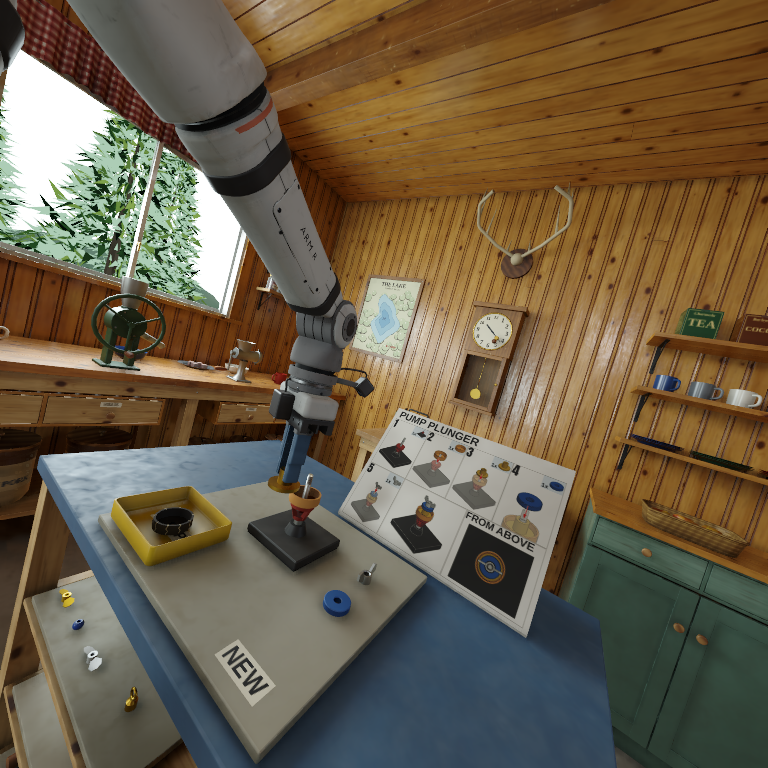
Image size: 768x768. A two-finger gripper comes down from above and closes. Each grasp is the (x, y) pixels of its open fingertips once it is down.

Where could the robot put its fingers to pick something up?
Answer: [[315, 598], [357, 612]]

